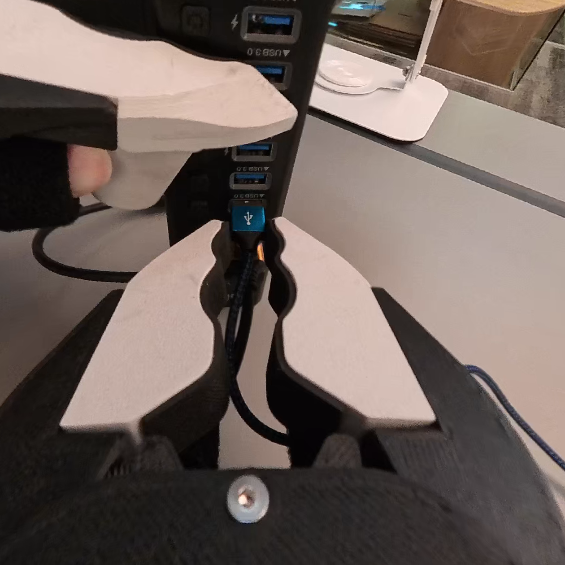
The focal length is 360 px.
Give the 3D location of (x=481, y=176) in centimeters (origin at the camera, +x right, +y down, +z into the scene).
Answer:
(17.9, -9.8, 33.6)

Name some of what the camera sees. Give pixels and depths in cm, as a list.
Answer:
- blue plug [248, 219]: 13.4 cm
- table [475, 259]: 27.1 cm
- black hub [232, 12]: 8.6 cm

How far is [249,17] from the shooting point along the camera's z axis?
0.088m

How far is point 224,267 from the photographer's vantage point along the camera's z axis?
0.123 meters

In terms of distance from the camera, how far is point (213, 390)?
0.073 meters

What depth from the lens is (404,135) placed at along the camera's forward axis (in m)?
0.354

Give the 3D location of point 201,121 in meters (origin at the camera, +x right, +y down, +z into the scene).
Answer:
(-0.021, -0.042, 0.088)

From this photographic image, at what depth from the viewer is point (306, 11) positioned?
90 mm

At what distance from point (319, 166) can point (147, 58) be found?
0.782 ft

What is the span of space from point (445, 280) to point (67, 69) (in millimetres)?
244

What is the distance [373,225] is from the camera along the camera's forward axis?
27.6 cm

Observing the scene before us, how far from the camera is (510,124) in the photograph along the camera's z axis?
409 millimetres

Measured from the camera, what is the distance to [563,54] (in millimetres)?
2851

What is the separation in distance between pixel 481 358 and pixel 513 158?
24.6 centimetres
